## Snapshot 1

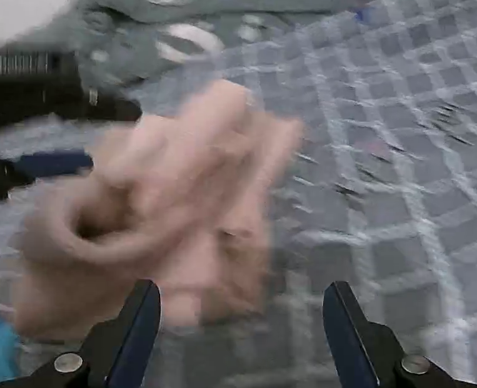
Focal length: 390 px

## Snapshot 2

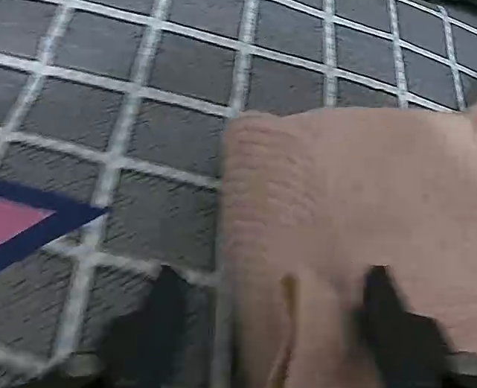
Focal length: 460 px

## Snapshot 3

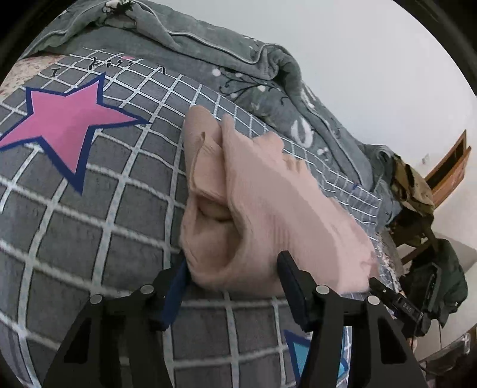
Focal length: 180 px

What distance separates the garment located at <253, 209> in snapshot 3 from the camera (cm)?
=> 12.0
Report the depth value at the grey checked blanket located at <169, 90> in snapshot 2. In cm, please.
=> 18.0
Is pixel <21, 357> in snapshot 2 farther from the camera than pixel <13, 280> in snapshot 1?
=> No.
